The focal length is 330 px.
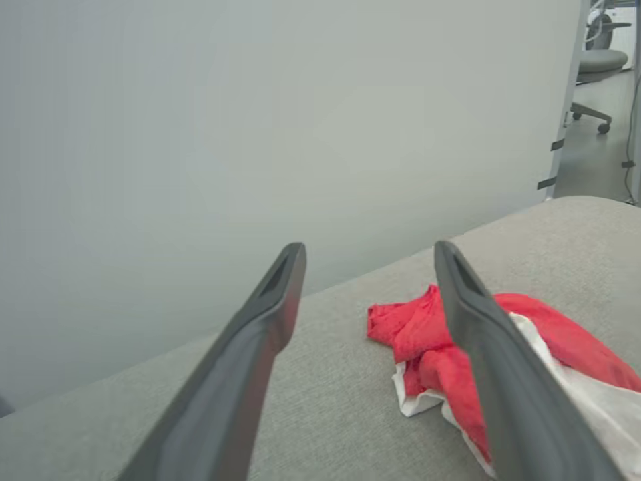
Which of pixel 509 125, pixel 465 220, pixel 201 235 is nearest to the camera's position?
pixel 201 235

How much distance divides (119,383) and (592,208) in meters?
0.707

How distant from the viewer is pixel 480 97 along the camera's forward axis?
54.9 centimetres

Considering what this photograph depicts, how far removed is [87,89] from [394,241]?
527 millimetres

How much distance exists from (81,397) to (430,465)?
1.000ft

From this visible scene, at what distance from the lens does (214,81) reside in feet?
1.440

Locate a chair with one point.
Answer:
(597,67)

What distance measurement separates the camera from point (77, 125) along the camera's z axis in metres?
0.426

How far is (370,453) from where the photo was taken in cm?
22.7

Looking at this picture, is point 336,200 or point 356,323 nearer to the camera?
point 356,323

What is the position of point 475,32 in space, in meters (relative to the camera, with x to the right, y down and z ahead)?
(0.251, -0.340, 0.489)

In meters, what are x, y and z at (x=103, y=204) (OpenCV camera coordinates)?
(-0.302, -0.051, 0.481)

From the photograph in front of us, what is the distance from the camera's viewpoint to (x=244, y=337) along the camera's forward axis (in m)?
0.073

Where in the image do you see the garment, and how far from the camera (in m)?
(551,341), 0.245 m

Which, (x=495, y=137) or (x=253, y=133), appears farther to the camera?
(x=495, y=137)

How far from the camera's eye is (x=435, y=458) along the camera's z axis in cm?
21.7

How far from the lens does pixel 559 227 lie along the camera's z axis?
1.524ft

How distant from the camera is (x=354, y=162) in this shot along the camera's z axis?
0.545 meters

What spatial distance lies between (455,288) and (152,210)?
50.9cm
